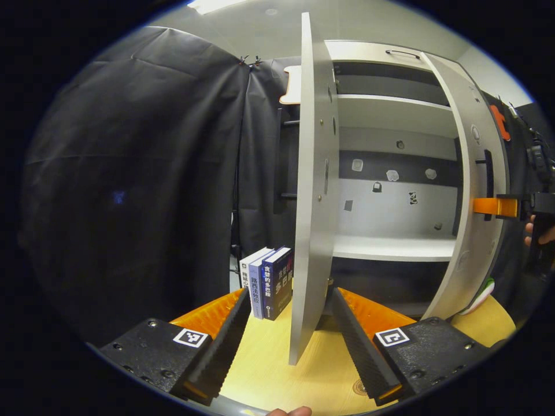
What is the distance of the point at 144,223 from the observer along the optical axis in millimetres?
473

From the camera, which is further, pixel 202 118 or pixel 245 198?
pixel 245 198

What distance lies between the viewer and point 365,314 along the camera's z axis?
9.3cm

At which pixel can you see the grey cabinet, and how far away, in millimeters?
(393,248), 398 millimeters

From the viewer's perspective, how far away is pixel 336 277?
0.597 m

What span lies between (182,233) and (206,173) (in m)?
0.273

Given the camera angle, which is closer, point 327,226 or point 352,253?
point 327,226

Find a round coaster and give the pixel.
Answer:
[358, 386]

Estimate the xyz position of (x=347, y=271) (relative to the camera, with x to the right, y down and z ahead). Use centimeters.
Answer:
(26.3, 27.5, 63.1)

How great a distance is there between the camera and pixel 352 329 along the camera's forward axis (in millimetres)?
79

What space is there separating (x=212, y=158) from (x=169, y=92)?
1.181 feet

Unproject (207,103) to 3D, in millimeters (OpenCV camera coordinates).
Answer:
(-283, -464, 576)

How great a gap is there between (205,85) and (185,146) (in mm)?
317

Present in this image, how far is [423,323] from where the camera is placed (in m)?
0.054

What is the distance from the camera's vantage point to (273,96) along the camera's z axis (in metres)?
0.738

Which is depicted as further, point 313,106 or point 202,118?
point 202,118

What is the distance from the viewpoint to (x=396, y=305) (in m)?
0.380

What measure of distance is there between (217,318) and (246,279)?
1.504ft

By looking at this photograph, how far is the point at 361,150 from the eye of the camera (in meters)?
0.595
